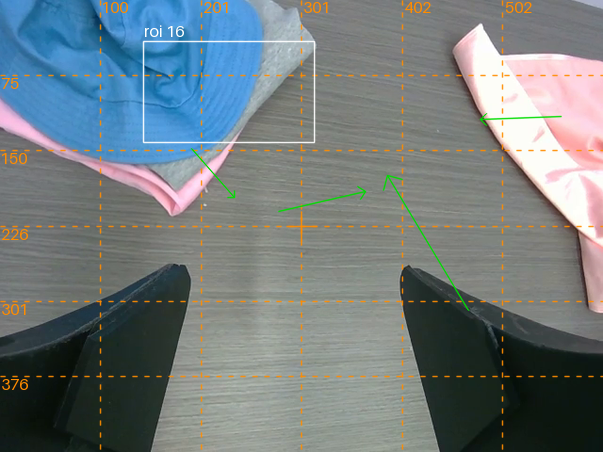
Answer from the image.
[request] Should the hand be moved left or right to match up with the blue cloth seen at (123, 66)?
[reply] Left.
